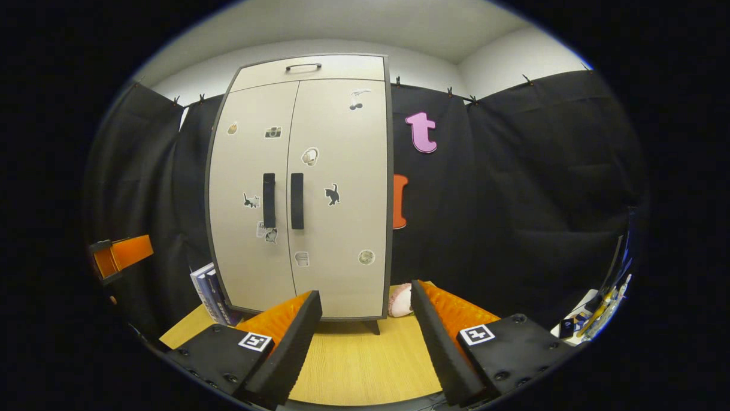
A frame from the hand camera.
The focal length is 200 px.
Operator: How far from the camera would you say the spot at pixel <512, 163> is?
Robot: 81.0 centimeters
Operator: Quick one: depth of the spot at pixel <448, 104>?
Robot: 106.4 centimeters
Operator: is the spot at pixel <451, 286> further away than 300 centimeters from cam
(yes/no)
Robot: no
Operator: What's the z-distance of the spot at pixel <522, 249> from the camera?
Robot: 74.3 centimeters
